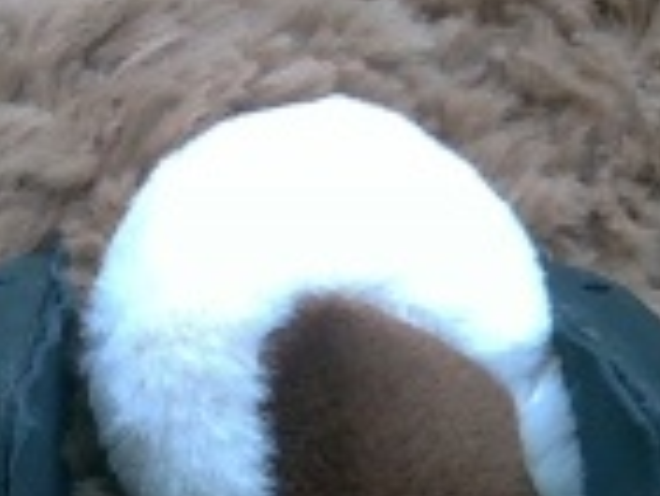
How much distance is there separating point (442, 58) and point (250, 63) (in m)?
0.029

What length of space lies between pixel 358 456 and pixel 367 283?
1.6 cm

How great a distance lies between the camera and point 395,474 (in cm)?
9.0

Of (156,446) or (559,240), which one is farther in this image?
(559,240)

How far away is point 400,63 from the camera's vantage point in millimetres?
152

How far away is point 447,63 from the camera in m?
0.155

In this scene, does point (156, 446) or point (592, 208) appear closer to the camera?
point (156, 446)

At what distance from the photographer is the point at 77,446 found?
0.104m

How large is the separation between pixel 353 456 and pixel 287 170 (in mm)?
29

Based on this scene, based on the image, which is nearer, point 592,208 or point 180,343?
point 180,343

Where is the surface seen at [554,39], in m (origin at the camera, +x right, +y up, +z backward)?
(0.032, 0.030, -0.155)

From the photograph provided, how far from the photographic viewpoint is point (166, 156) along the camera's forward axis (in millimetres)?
120

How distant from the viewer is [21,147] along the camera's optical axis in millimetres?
126

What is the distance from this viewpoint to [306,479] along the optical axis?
0.297ft

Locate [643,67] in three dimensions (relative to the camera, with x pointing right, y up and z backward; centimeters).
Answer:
(4.4, 2.6, -15.3)

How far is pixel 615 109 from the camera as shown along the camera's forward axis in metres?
0.152

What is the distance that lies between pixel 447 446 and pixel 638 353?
19mm

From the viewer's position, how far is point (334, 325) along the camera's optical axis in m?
0.094

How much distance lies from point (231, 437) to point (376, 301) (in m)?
0.018

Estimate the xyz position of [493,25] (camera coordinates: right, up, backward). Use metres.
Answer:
(0.024, 0.033, -0.157)
